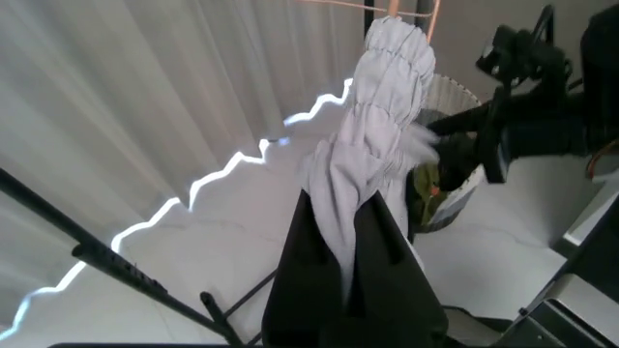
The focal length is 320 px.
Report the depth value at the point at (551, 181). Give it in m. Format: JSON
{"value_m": 1.298}

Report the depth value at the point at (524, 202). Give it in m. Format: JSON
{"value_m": 1.252}

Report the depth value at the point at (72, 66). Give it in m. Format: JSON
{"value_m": 0.917}

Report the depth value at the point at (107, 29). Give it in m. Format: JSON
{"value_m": 0.928}

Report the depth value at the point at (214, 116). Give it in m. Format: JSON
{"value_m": 1.360}

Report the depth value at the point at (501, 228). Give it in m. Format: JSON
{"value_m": 1.200}

